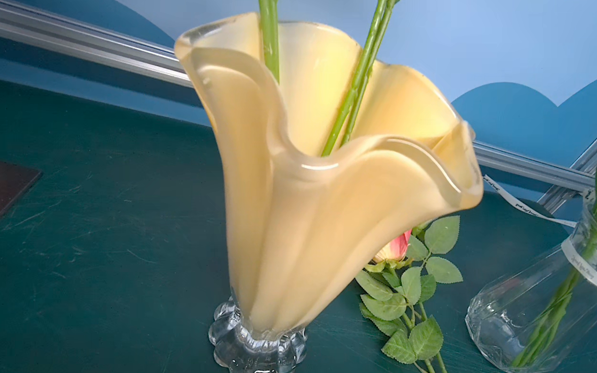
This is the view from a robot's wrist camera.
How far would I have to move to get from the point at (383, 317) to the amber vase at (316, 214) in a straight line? 234mm
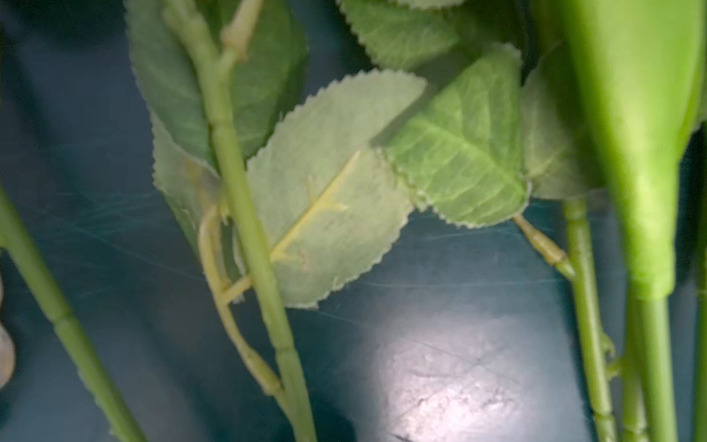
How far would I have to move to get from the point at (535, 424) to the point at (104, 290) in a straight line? 128mm
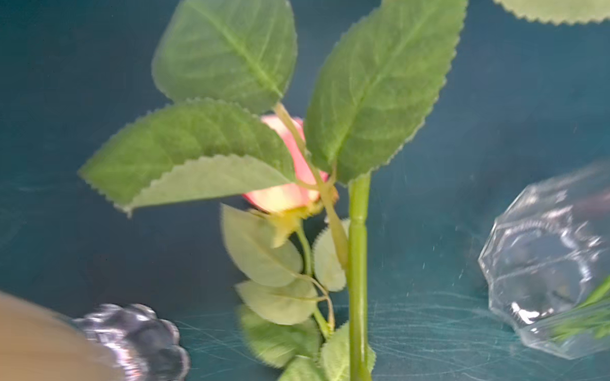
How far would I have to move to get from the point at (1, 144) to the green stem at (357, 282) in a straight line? 319mm
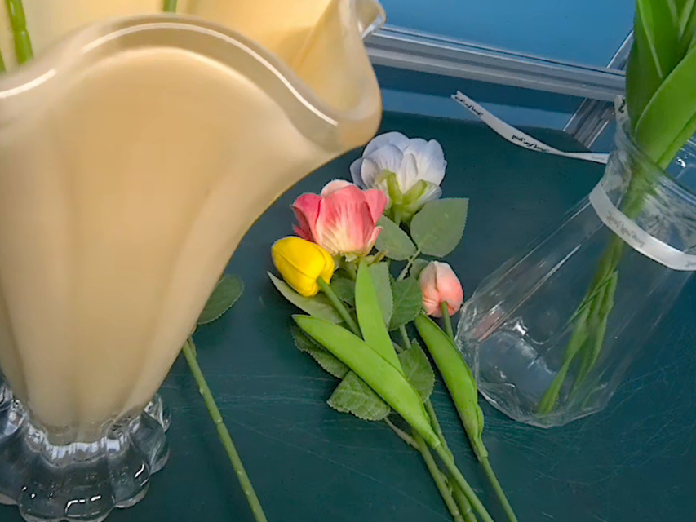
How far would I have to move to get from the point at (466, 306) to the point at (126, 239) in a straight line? 303mm
